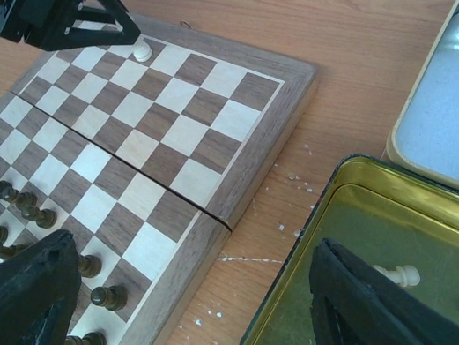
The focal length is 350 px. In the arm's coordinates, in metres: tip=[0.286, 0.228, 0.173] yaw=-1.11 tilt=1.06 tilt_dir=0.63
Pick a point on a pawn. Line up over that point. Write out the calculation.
Pawn: pixel (111, 298)
Where the gripper would land: (265, 300)
Offset right in the picture ≈ -0.094 m
Offset up in the picture ≈ 0.002 m
Picture right, in the arm's axes = (cos(yaw), sin(yaw)) = (cos(-1.11), sin(-1.11)) = (0.445, -0.896)
Picture up, in the arm's axes = (-sin(yaw), cos(yaw)) = (0.896, 0.445)
Move = offset right × picture right + offset up × picture up = -0.094 × (0.445, -0.896) + 0.002 × (0.896, 0.445) = (-0.040, 0.085) m
Goal = tip + move = (0.286, 0.228) + (-0.040, 0.085) = (0.246, 0.313) m
Length of the move = √((-0.040)² + 0.085²) = 0.094 m
Already lined up (within 0.02 m)? 0.094 ≥ 0.02, so no
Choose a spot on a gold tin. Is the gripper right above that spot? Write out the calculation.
Gold tin: pixel (396, 217)
Where the gripper would land: (265, 300)
Offset right in the picture ≈ 0.088 m
Offset up in the picture ≈ 0.048 m
Picture right, in the arm's axes = (cos(yaw), sin(yaw)) = (cos(-1.11), sin(-1.11)) = (0.445, -0.896)
Picture up, in the arm's axes = (-sin(yaw), cos(yaw)) = (0.896, 0.445)
Move = offset right × picture right + offset up × picture up = 0.088 × (0.445, -0.896) + 0.048 × (0.896, 0.445) = (0.082, -0.057) m
Goal = tip + move = (0.286, 0.228) + (0.082, -0.057) = (0.368, 0.171) m
Length of the move = √(0.082² + (-0.057)²) = 0.100 m
Lined up (within 0.02 m)? 0.100 ≥ 0.02, so no
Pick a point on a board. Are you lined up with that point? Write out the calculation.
Board: pixel (202, 117)
Where the gripper would land: (265, 300)
Offset right in the picture ≈ -0.036 m
Offset up in the picture ≈ 0.136 m
Picture right, in the arm's axes = (cos(yaw), sin(yaw)) = (cos(-1.11), sin(-1.11)) = (0.445, -0.896)
Picture up, in the arm's axes = (-sin(yaw), cos(yaw)) = (0.896, 0.445)
Move = offset right × picture right + offset up × picture up = -0.036 × (0.445, -0.896) + 0.136 × (0.896, 0.445) = (0.106, 0.093) m
Goal = tip + move = (0.286, 0.228) + (0.106, 0.093) = (0.392, 0.321) m
Length of the move = √(0.106² + 0.093²) = 0.141 m
Lined up (within 0.02 m)? 0.141 ≥ 0.02, so no
